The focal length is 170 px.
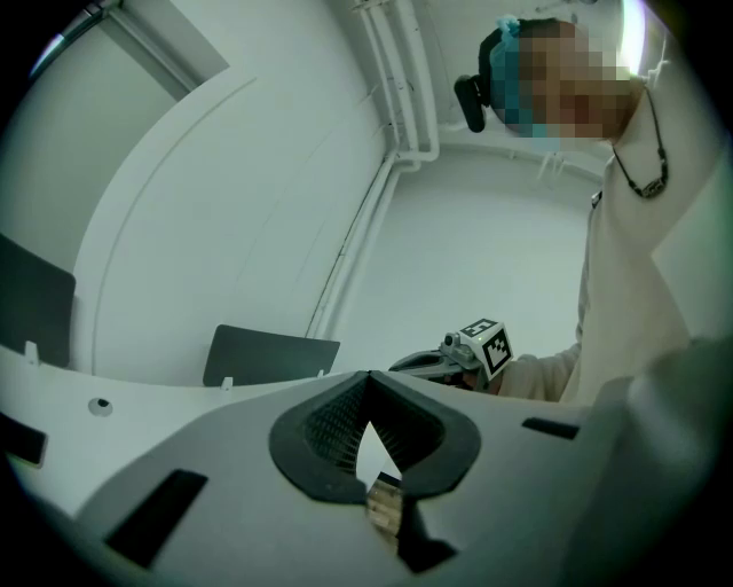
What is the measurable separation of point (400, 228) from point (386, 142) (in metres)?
0.94

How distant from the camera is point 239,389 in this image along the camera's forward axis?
0.54 meters

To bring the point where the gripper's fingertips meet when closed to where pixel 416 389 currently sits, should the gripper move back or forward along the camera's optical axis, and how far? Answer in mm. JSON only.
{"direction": "back", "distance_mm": 28}

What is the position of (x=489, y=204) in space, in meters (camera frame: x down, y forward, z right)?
(-0.766, 1.276, 1.089)

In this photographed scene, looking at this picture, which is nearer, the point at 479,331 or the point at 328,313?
the point at 479,331

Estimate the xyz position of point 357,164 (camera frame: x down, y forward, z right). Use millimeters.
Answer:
(-938, 1129, -77)

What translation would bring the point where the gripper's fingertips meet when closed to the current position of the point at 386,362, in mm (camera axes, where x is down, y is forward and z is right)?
(449, 1023, 118)

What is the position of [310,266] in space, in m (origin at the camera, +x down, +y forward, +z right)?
(-0.137, 0.981, -0.335)

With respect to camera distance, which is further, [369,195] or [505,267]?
[369,195]

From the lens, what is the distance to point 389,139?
1.37 m

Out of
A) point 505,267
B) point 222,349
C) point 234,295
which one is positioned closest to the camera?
point 222,349

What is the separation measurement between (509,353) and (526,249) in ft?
4.57

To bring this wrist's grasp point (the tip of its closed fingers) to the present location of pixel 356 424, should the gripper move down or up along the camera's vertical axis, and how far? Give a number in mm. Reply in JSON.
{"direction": "down", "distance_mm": 29}

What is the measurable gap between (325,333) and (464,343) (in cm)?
108.5

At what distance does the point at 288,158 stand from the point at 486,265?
1.40 metres

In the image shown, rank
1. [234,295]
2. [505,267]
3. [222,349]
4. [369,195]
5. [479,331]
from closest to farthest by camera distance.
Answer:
[479,331] → [222,349] → [234,295] → [505,267] → [369,195]

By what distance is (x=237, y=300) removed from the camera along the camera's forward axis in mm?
615

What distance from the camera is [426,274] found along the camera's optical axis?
125.7 centimetres

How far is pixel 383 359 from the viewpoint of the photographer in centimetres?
114.8

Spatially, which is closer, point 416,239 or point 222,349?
point 222,349

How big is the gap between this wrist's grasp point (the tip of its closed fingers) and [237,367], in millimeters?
706

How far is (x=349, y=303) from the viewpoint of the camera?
1270mm

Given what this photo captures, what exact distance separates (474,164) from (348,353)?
7.445 ft

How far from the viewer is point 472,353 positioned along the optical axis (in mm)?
229

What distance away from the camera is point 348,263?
1215mm

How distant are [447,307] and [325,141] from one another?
129.6 centimetres

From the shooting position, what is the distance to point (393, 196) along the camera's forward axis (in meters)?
1.61
